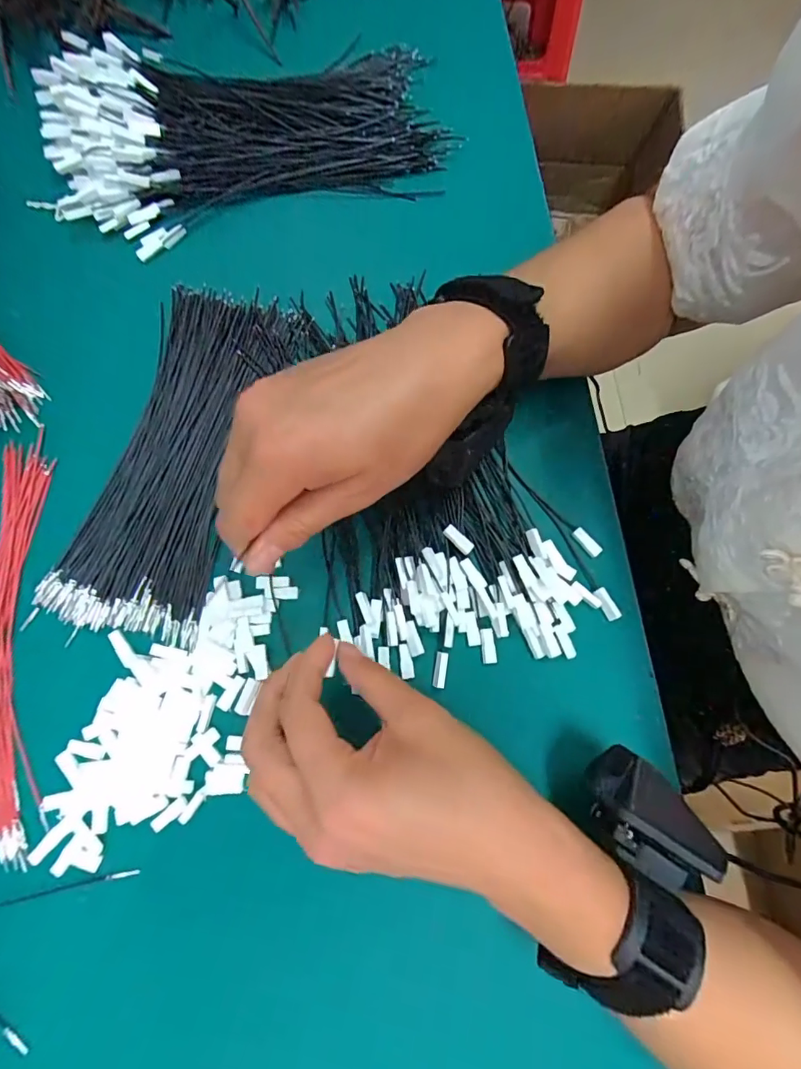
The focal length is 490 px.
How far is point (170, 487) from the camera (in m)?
0.300
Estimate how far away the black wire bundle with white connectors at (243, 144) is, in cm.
34.6
